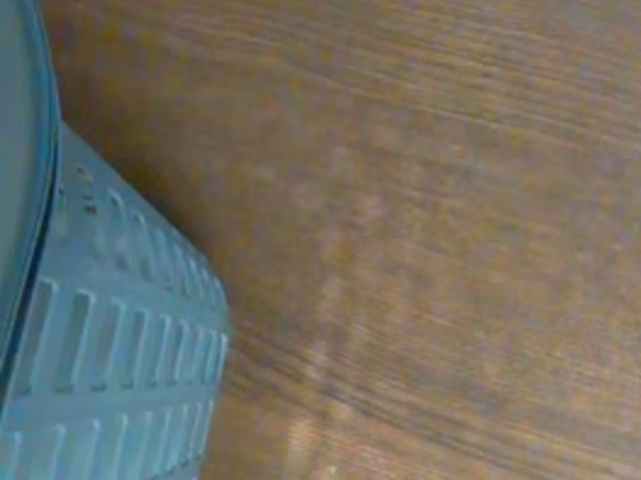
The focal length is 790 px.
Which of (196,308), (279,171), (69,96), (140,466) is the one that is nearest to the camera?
(140,466)

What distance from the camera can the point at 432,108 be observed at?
420 mm

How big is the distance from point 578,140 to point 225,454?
0.242 meters

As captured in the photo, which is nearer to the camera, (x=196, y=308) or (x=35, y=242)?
(x=35, y=242)

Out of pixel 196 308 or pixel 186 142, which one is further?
pixel 186 142

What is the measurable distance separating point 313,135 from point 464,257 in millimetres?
105

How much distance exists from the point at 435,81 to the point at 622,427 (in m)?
0.199

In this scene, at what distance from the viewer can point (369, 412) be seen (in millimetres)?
396

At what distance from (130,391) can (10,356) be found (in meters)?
0.113

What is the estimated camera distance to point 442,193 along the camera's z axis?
1.346 ft

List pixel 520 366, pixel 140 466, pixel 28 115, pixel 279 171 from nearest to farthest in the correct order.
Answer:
pixel 28 115 → pixel 140 466 → pixel 520 366 → pixel 279 171

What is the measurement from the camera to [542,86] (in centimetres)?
41.0

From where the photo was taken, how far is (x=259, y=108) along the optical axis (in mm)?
440

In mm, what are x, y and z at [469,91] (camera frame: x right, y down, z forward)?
(78, -77, 418)

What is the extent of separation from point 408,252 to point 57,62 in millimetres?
238

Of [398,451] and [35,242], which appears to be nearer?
[35,242]

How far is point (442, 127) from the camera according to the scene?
417 millimetres

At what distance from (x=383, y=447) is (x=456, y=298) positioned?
83mm

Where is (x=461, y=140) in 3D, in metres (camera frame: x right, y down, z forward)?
(0.073, -0.051, 0.413)

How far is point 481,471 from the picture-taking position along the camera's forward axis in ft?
1.246

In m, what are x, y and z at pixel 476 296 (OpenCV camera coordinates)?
(0.079, 0.029, 0.396)

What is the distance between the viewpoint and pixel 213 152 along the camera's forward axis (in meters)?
0.441

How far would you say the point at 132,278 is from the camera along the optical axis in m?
0.244
